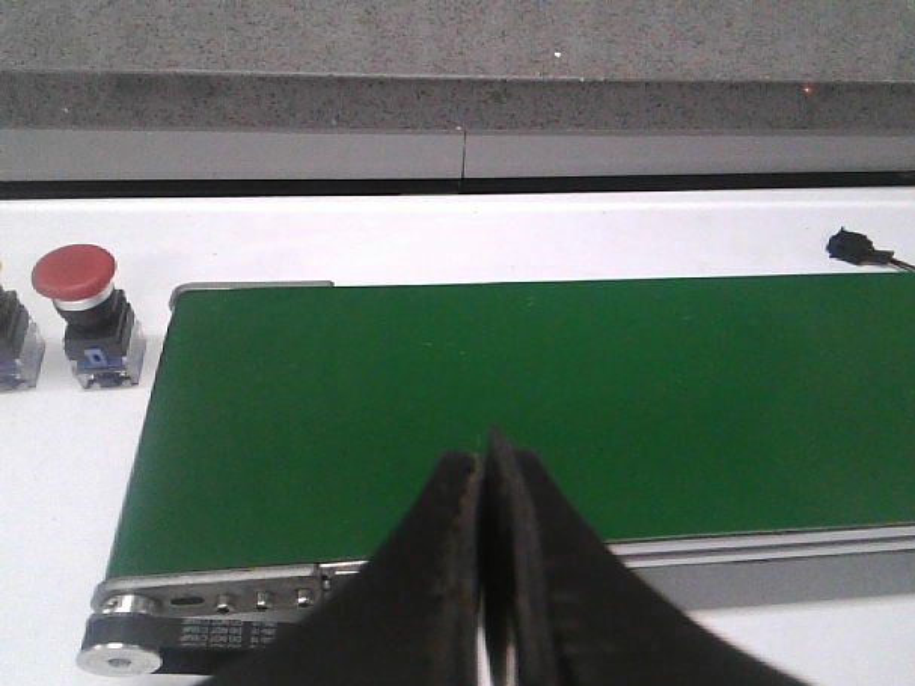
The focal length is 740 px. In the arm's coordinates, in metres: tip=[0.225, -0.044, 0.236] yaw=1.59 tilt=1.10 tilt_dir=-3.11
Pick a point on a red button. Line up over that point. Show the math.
Red button: pixel (76, 272)
Where the gripper would land: below the picture
Error right in the picture ≈ -0.198 m
Error up in the picture ≈ 0.212 m
Picture right, in the arm's axes = (cos(yaw), sin(yaw)) = (cos(1.59), sin(1.59)) = (-0.019, 1.000)
Picture up, in the arm's axes = (-sin(yaw), cos(yaw)) = (-1.000, -0.019)
Move = error right × picture right + error up × picture up = -0.198 × (-0.019, 1.000) + 0.212 × (-1.000, -0.019) = (-0.208, -0.202) m
Goal = tip + move = (0.225, -0.044) + (-0.208, -0.202) = (0.017, -0.246) m
Distance to move = √((-0.208)² + (-0.202)²) = 0.290 m
Lined up already (within 0.02 m)? 0.290 ≥ 0.02, so no
